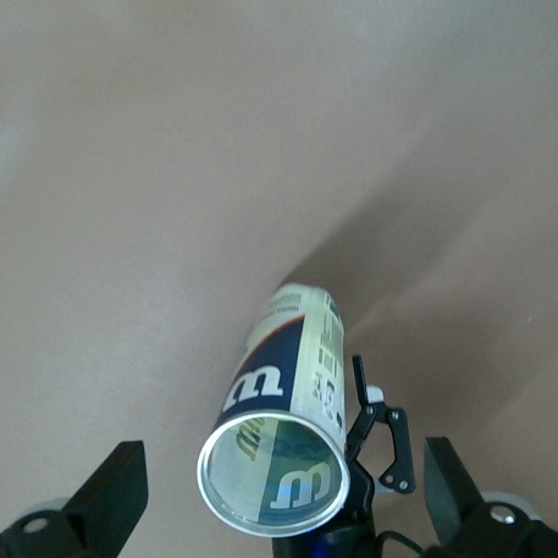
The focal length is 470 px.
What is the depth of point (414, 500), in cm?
46.4
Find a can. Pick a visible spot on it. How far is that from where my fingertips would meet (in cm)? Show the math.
Where the fingertips would meet: pixel (286, 447), depth: about 16.4 cm
Can: pixel (275, 487), depth: about 24.6 cm
Forward = object depth - fingertip depth = 24.6 - 16.4 = 8.2 cm
Right of the fingertips: about -1.1 cm
Down from the fingertips: about 5.1 cm
Distance = sqrt(forward^2 + right^2 + down^2) = sqrt(8.2^2 + (-1.1)^2 + 5.1^2) = 9.7 cm
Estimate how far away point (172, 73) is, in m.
0.36
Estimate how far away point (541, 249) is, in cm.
39.3
